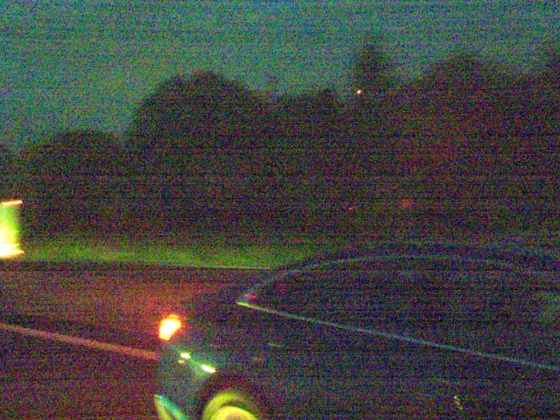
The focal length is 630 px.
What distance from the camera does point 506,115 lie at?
31.9 meters

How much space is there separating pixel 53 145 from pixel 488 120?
133ft

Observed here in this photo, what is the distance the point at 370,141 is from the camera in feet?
122

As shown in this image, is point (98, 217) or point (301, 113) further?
point (98, 217)

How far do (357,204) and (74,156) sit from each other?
3343 cm

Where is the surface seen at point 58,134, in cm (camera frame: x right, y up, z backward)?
(-2083, 697, -6029)

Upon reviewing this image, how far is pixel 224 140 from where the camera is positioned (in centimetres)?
5162

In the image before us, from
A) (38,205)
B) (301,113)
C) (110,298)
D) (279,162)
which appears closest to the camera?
(110,298)

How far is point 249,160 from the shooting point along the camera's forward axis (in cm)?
4903

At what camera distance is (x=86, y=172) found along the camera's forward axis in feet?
192

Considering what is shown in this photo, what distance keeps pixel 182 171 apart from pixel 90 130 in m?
13.9

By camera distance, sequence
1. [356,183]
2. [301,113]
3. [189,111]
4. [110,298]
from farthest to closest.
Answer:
[189,111]
[301,113]
[356,183]
[110,298]

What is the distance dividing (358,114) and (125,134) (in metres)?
32.8

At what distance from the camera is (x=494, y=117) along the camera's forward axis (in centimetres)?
3240

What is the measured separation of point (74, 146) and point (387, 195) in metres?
36.0

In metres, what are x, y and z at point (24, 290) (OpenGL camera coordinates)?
(-5.30, -1.62, -13.21)

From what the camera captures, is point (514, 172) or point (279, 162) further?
point (279, 162)

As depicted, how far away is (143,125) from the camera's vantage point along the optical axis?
2498 inches

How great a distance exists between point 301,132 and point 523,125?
1851 cm

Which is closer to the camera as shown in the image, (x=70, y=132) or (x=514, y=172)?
(x=514, y=172)

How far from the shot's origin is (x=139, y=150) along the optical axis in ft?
202

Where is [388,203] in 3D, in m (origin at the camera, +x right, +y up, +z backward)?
(5.86, 0.33, -33.76)

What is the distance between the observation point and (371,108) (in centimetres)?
3855
